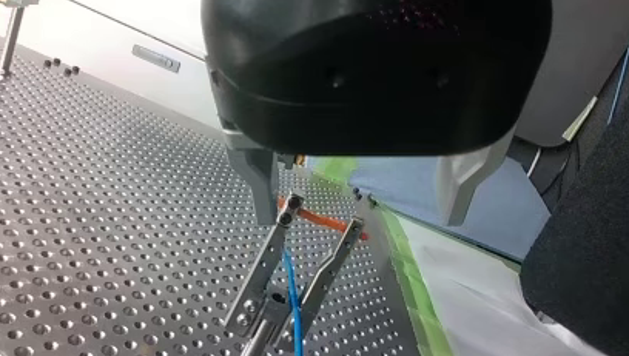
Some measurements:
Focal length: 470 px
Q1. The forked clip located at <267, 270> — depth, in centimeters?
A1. 17.6

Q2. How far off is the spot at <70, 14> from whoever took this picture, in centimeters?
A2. 114.8

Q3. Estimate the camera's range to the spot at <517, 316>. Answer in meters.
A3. 0.699

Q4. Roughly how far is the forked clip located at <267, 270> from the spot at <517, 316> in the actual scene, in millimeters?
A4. 640

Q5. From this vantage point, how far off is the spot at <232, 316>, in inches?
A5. 7.2

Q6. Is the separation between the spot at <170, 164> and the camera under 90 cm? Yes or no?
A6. yes

